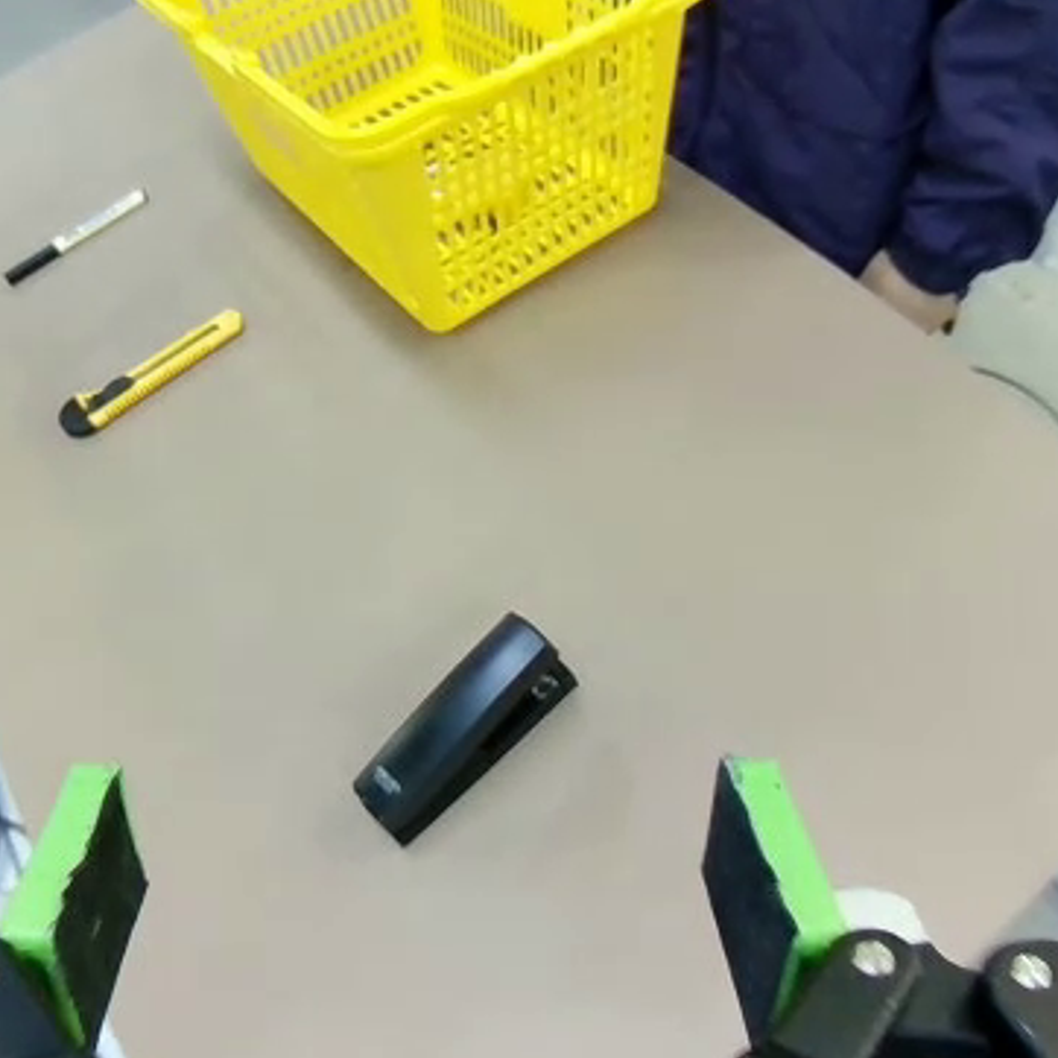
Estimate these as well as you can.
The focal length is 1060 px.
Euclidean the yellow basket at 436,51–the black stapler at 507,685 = 59 cm
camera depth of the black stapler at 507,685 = 47 cm
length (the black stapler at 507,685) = 11 cm
